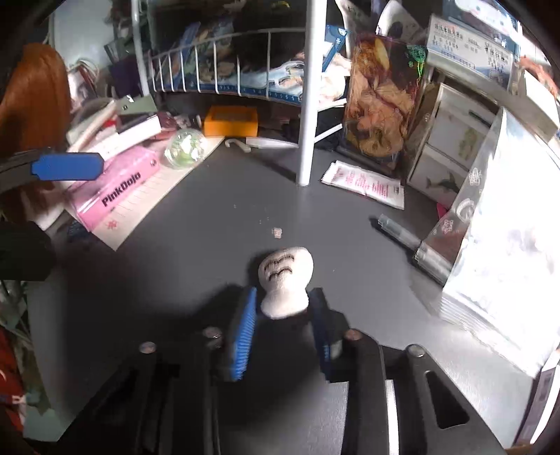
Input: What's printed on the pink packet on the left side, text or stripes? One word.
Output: Text
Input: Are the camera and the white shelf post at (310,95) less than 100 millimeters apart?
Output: No
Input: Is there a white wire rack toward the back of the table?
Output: Yes, at the back
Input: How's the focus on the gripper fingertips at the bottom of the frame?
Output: The gripper fingertips look soft and slightly blurred.
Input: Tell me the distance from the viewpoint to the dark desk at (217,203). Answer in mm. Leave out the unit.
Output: 188
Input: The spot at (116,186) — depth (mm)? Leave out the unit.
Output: 169
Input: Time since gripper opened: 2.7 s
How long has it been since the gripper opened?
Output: 2.7 s
